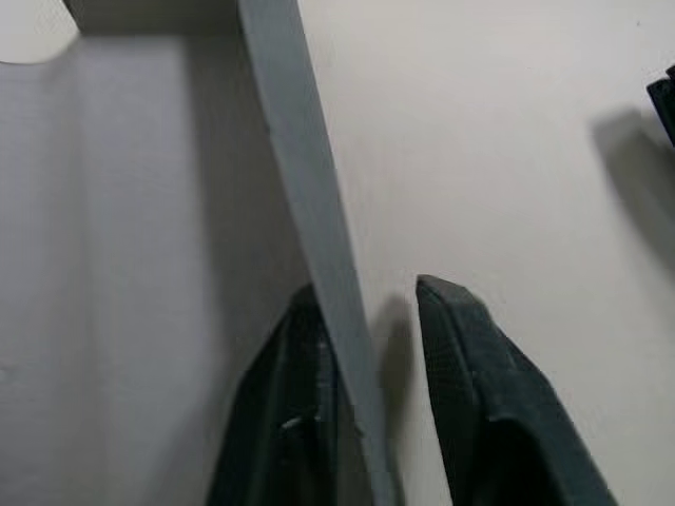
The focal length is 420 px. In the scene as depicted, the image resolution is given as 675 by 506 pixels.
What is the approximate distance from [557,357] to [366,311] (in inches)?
1.86

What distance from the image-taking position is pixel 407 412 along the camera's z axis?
9.6 cm

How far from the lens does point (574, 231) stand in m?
0.11

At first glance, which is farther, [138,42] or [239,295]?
[138,42]

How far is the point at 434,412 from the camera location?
94mm

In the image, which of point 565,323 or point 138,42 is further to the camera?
point 138,42

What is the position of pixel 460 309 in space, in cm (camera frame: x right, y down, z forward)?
(2.6, 1.2, 8.7)

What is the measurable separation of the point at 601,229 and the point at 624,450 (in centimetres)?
5.6

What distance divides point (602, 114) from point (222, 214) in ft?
0.38

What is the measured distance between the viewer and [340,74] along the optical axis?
0.12 m

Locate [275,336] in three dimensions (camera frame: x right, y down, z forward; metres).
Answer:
(-0.012, 0.016, 0.082)

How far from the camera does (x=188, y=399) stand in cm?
9.1

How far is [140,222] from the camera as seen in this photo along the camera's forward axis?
0.11 meters

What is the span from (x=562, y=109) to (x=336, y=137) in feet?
0.23

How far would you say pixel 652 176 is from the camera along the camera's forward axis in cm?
11.9

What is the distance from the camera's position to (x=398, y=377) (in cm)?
9.6

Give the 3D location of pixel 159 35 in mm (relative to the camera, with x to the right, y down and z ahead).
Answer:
(-57, -71, 134)

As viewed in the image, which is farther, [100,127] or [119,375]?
[100,127]

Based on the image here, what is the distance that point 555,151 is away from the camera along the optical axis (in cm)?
12.1

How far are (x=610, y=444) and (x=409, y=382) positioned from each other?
0.157 ft
